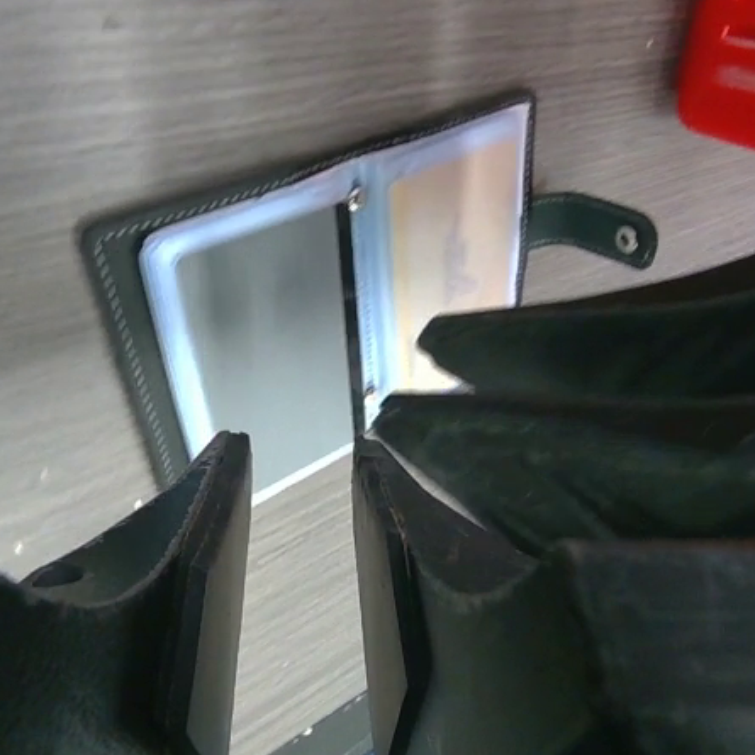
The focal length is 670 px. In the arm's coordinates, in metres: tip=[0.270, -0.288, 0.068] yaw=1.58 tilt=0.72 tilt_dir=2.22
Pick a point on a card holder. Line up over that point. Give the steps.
Card holder: at (268, 301)
Going straight down, the gripper lands at: (199, 366)
Offset right in the picture ≈ 0.025 m
Offset up in the picture ≈ 0.012 m
Picture right, in the arm's axes = (cos(yaw), sin(yaw)) = (cos(1.58), sin(1.58)) = (-0.009, 1.000)
Picture up, in the arm's axes = (-sin(yaw), cos(yaw)) = (-1.000, -0.009)
Move = offset right × picture right + offset up × picture up = 0.025 × (-0.009, 1.000) + 0.012 × (-1.000, -0.009) = (-0.012, 0.025) m
Target = tip + move = (0.270, -0.288) + (-0.012, 0.025) = (0.258, -0.263) m
Length of the move = √((-0.012)² + 0.025²) = 0.028 m
Lined up before moving (within 0.02 m)? 0.028 ≥ 0.02, so no
